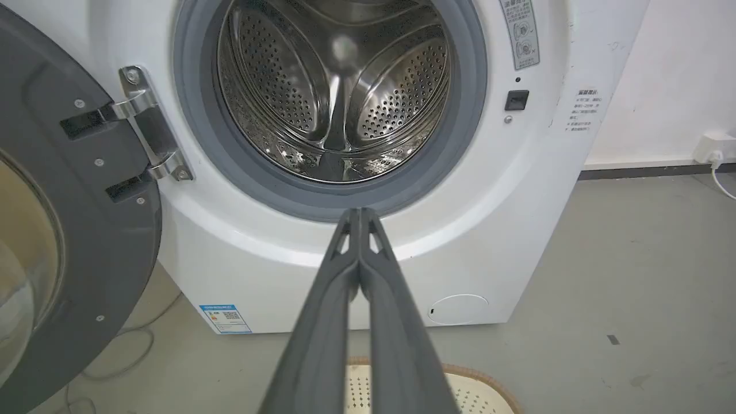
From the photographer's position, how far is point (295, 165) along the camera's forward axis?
47.6cm

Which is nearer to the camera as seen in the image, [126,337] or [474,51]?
[474,51]

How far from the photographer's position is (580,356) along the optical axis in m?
0.532

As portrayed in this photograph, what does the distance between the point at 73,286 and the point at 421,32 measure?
0.493 metres

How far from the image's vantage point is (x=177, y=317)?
662mm

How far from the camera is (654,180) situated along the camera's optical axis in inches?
36.44

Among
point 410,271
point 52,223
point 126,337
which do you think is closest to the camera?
point 52,223

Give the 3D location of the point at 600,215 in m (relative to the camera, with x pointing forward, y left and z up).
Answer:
(0.822, -0.709, -0.048)

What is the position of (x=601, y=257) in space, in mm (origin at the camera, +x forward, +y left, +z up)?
(707, -612, -151)

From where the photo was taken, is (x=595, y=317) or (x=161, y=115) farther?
(x=595, y=317)

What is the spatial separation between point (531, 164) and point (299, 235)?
0.334 metres

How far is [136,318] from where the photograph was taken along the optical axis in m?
0.663

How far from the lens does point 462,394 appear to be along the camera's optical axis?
0.407 metres

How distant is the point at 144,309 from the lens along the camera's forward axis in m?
0.682

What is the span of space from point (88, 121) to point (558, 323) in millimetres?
831

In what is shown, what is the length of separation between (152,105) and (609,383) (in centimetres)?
83.8

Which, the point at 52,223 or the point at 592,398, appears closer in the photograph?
the point at 52,223

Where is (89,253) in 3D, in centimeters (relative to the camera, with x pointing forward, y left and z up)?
(29.2, 29.9, -5.8)

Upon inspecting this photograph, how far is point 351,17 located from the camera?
0.358 m

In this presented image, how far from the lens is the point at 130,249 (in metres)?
0.321

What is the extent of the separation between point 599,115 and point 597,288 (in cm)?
54.0

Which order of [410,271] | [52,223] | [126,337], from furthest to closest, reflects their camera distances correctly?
[126,337]
[410,271]
[52,223]

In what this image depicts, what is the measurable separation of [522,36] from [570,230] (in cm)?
72.1
